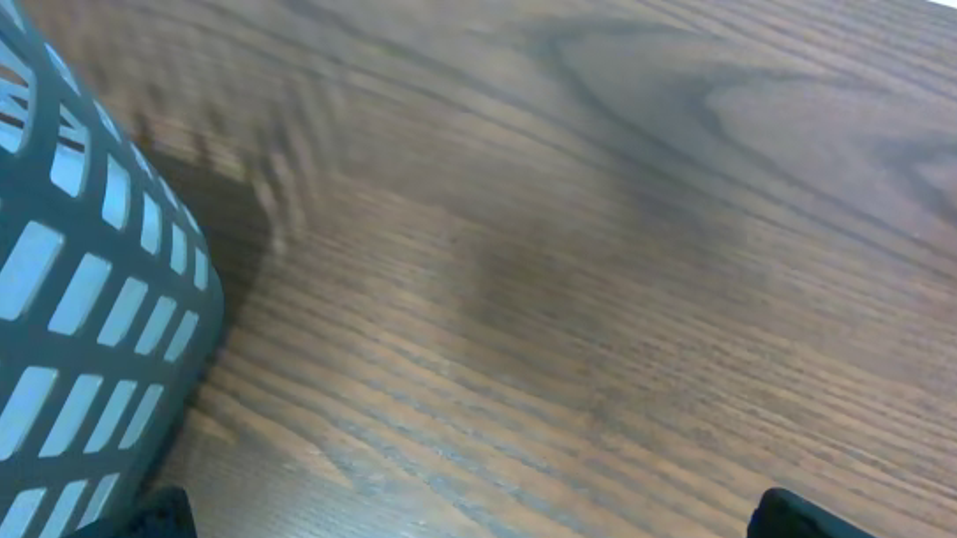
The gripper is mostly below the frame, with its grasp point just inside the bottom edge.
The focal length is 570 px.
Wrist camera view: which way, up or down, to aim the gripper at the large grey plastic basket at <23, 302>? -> up
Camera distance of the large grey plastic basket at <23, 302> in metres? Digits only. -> 0.138
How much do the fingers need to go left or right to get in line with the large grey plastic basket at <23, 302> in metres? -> 0.108 to the left
